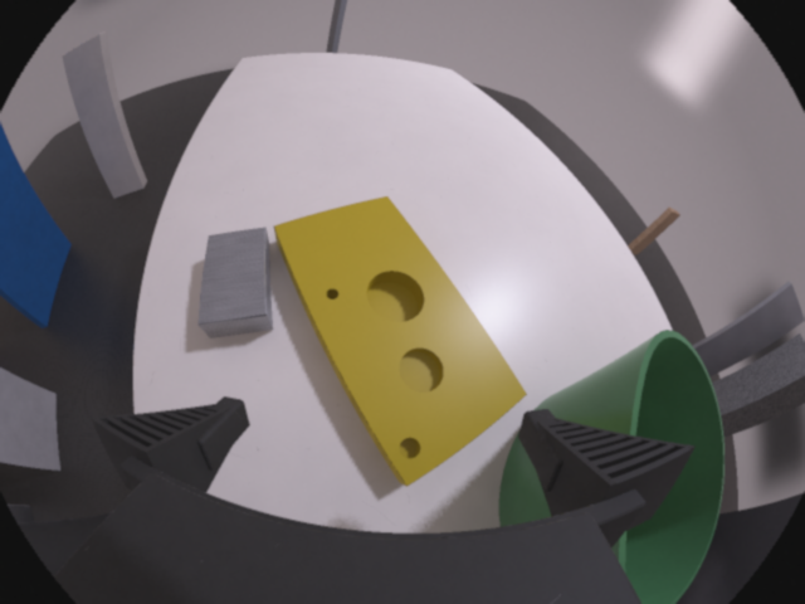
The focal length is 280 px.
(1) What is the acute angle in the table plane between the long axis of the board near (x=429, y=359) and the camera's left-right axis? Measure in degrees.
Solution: 58°
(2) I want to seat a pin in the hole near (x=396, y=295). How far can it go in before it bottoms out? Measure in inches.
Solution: 0.6 inches
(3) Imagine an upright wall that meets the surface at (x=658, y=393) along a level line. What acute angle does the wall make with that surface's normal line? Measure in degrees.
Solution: 85°
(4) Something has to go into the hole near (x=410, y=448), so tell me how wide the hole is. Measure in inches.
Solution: 0.5 inches
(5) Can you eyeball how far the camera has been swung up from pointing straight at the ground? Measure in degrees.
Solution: 32°
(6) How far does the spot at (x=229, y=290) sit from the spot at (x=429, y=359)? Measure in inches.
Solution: 5.1 inches
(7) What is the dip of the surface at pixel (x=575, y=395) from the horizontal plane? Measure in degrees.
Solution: 84°
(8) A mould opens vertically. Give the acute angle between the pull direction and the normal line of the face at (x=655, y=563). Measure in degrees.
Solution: 85°
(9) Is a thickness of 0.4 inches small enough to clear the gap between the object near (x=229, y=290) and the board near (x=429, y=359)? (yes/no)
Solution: no
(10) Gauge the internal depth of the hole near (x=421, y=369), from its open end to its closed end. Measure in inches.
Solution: 0.3 inches
